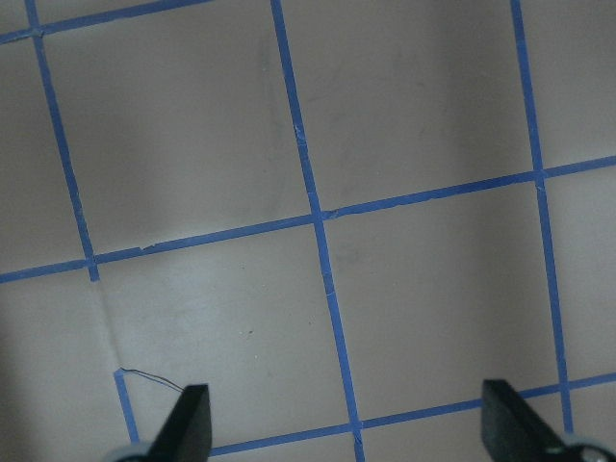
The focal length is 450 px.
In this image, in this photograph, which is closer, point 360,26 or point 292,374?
point 360,26

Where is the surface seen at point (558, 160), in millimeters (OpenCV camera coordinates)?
(262, -75, 470)

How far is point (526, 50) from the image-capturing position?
456mm

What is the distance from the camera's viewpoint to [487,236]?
0.48 metres

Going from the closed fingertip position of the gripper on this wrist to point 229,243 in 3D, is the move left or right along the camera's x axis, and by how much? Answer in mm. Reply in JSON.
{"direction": "left", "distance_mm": 98}

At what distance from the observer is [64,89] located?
0.46 m

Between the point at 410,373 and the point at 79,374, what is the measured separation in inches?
14.41

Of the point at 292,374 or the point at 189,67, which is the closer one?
the point at 189,67

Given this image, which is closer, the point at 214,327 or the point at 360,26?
the point at 360,26

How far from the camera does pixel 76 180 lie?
46.7cm

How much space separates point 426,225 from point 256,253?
0.604 ft

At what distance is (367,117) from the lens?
0.46m

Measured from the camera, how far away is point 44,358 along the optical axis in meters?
0.49

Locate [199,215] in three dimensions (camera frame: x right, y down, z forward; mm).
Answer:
(-117, -17, 473)

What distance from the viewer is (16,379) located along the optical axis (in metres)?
0.49

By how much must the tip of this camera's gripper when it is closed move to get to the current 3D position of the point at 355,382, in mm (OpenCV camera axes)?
(39, 111, 338)

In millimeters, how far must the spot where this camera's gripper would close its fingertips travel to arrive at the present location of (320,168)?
332

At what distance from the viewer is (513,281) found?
0.49m

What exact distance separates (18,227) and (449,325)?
1.553ft

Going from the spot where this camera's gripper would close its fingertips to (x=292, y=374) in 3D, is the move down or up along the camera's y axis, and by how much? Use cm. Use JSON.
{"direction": "down", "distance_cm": 10.2}

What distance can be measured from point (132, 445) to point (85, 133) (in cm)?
34.6

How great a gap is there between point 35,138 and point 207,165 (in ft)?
0.59

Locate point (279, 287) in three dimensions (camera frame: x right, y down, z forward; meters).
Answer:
(-0.033, 0.061, 0.484)

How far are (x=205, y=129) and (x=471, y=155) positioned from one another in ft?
0.91

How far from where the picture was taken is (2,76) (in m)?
0.45
